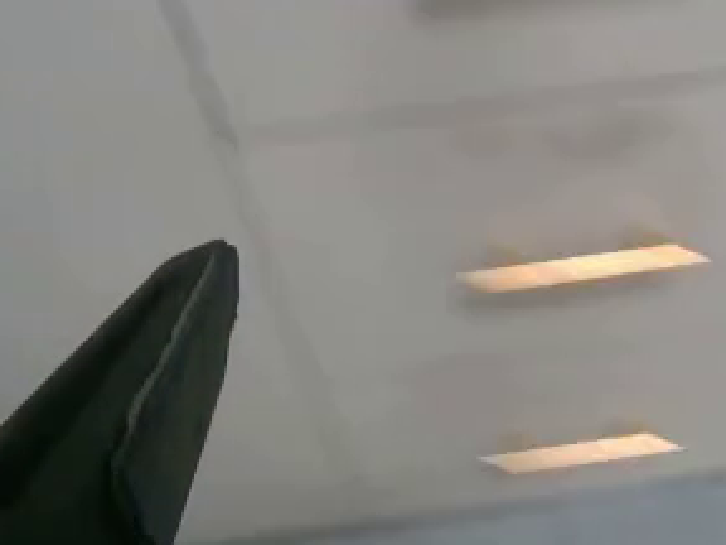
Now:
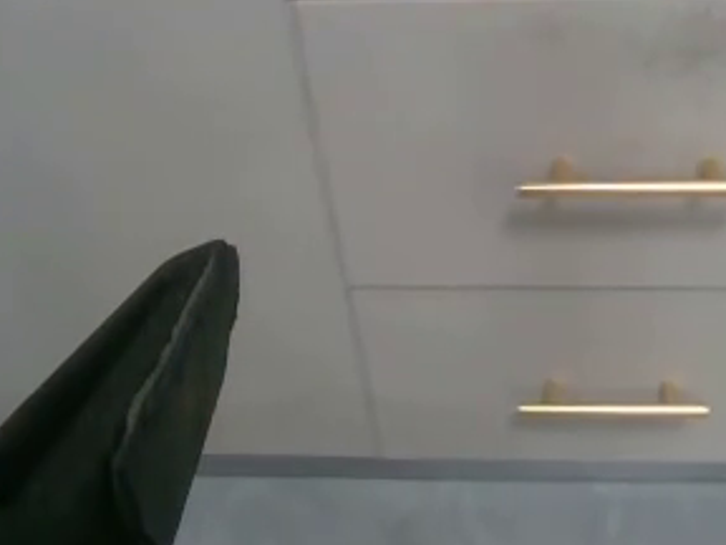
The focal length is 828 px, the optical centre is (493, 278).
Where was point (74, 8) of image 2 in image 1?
[4, 182]
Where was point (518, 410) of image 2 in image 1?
[483, 459]
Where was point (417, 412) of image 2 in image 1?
[388, 477]
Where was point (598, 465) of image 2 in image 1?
[565, 496]
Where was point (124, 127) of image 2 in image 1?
[68, 277]
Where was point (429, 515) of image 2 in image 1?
out of view
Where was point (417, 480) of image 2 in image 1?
[396, 539]
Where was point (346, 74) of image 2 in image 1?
[284, 204]
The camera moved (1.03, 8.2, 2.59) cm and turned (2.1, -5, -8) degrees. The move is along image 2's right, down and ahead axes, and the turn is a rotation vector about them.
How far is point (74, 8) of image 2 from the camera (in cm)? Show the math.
Same point in image 1: (4, 182)
Lens distortion: small
Corrected for the turn = (4, 182) rotated by (-2.1, 5, 8) degrees = (114, 157)
Parallax in y = 157 - 8 = 149 px
Pixels from centre = 157 - 278 = -121 px
Depth = (focal length * move down - pixels from centre * move ahead) / parallax = (828 * 8.2 - (-121) * 2.59) / 149 = (6789.6 - (-313.39)) / 149 = 7102.99 / 149 = 47.7 cm
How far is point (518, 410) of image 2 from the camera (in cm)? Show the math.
Same point in image 1: (483, 459)
Lens distortion: small
Corrected for the turn = (483, 459) rotated by (-2.1, 5, 8) degrees = (528, 493)
Parallax in y = 493 - 410 = 83 px
Pixels from centre = 493 - 278 = 215 px
Depth = (focal length * move down - pixels from centre * move ahead) / parallax = (828 * 8.2 - 215 * 2.59) / 83 = (6789.6 - 556.85) / 83 = 6232.75 / 83 = 75.1 cm
